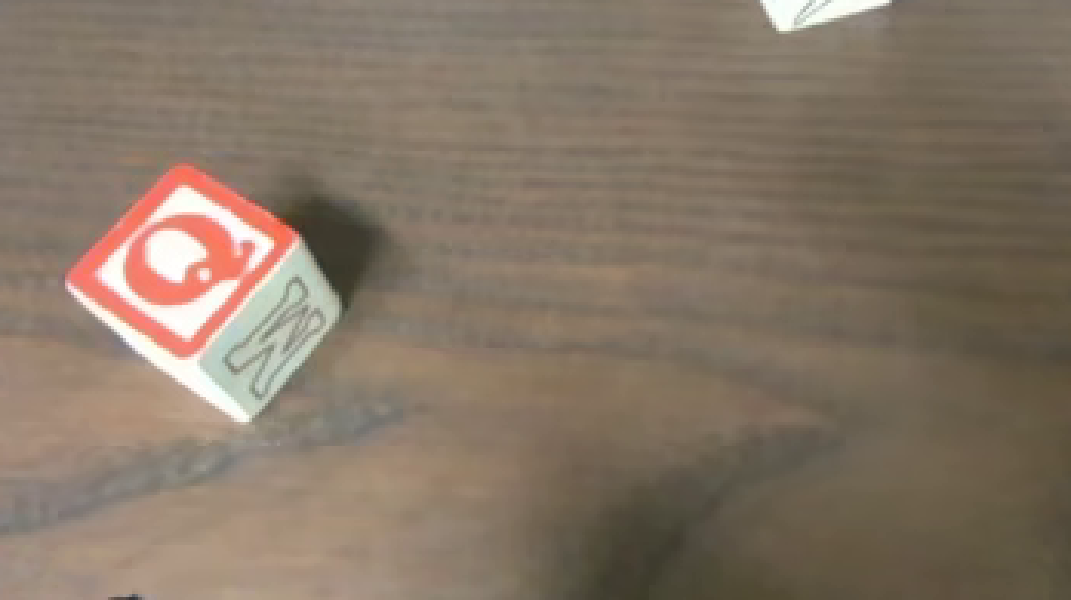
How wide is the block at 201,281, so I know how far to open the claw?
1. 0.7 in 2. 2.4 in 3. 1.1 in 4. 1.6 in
4. 1.6 in
